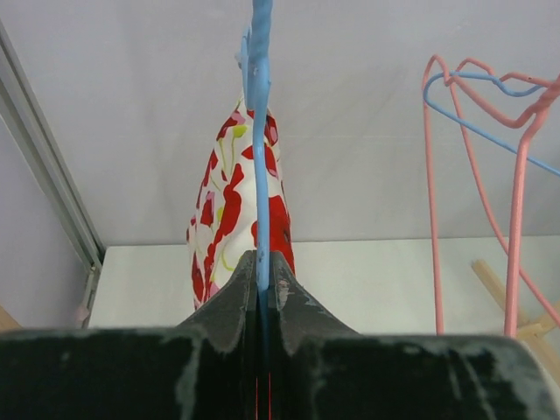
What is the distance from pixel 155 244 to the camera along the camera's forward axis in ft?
2.169

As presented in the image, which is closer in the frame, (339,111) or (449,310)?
(339,111)

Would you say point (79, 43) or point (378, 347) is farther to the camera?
point (79, 43)

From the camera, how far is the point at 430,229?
27.89 inches

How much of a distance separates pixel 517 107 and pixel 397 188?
194mm

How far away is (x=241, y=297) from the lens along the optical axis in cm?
9.5

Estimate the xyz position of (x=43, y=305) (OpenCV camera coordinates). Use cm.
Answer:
(-32.2, 13.0, 50.1)

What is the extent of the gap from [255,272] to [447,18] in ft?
1.378

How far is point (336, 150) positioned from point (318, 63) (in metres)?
0.138

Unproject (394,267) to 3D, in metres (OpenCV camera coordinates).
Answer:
(0.202, 0.102, 0.675)

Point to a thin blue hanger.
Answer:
[262, 131]

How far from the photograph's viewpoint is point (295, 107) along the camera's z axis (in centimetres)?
47.9

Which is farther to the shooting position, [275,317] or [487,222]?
[487,222]

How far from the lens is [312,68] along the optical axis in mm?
442

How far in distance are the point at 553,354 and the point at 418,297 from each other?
0.205 m

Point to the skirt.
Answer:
(229,210)

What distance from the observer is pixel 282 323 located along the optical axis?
0.259ft

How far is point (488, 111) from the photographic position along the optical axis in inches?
20.21

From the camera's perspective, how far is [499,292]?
648 mm
